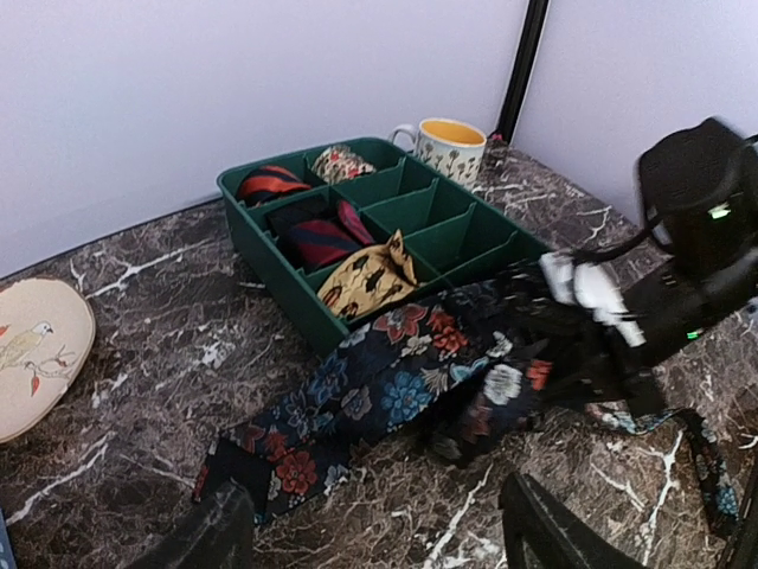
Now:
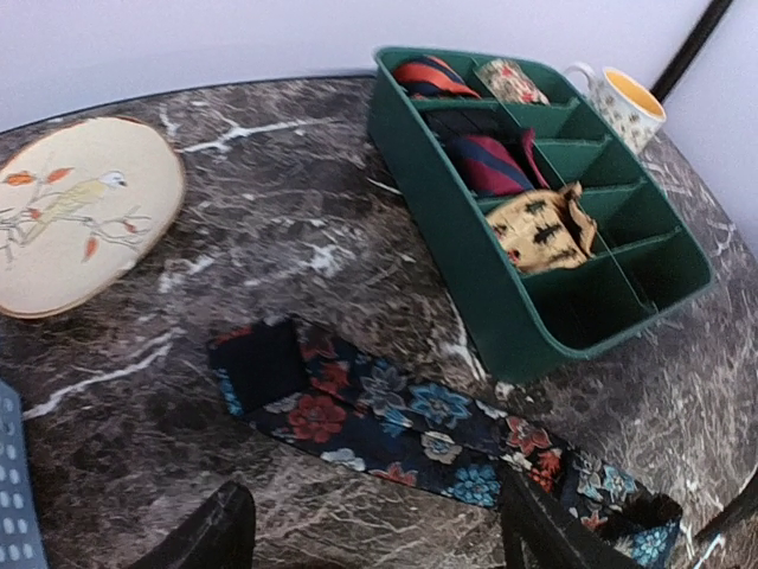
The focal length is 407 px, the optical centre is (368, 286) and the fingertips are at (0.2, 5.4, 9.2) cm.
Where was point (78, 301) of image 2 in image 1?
[32, 423]
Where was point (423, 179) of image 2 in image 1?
[270, 271]
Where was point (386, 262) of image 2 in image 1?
[261, 344]
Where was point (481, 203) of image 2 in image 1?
[312, 275]
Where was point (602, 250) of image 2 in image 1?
[433, 276]
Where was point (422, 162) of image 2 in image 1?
[265, 258]
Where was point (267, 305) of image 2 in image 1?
[173, 399]
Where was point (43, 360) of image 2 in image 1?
[14, 477]
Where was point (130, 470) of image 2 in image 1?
[94, 545]
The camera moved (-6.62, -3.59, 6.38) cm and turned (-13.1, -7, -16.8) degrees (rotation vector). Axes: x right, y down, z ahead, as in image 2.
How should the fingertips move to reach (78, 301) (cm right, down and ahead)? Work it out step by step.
Match in image 1: (32, 423)
Lens distortion: too large to triangulate
Depth ≈ 21.3 cm
Right of the camera ≈ -18.4 cm
Down from the camera ≈ 1.0 cm
From the fingertips = (right, down, depth) - fingertips = (-18.4, 1.0, 21.3) - (0.2, 5.4, 9.2) = (-18.6, -4.4, 12.1) cm
Between the fingers? no
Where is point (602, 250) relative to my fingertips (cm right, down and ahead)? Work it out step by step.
Match in image 1: (433, 276)
Lens distortion: too large to triangulate
Depth ≈ 27.5 cm
Right of the camera ≈ 17.8 cm
Down from the camera ≈ -2.7 cm
From the fingertips = (right, down, depth) - fingertips = (17.8, -2.7, 27.5) - (0.2, 5.4, 9.2) = (17.6, -8.1, 18.3) cm
Between the fingers? no
